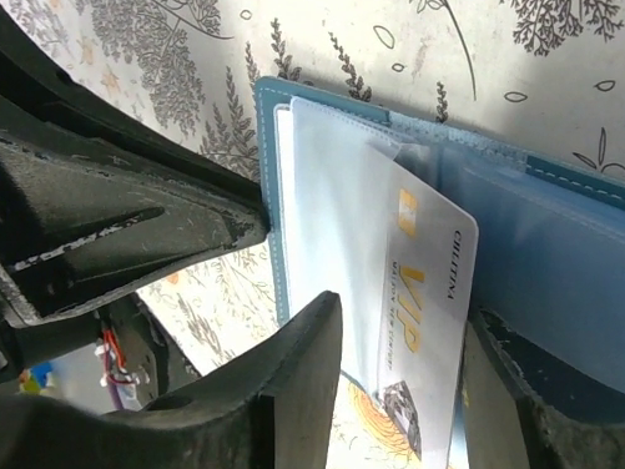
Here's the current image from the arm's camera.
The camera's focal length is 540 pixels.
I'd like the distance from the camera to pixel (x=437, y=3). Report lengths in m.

0.128 m.

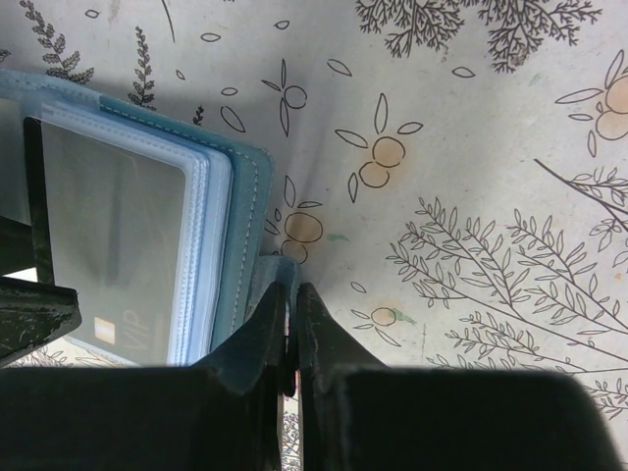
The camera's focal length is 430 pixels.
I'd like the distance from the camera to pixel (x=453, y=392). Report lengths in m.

0.033 m.

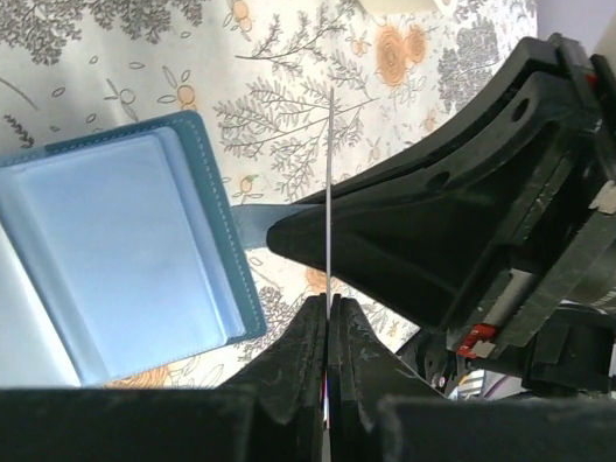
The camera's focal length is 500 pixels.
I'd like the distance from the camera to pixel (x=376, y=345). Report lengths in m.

0.100 m.

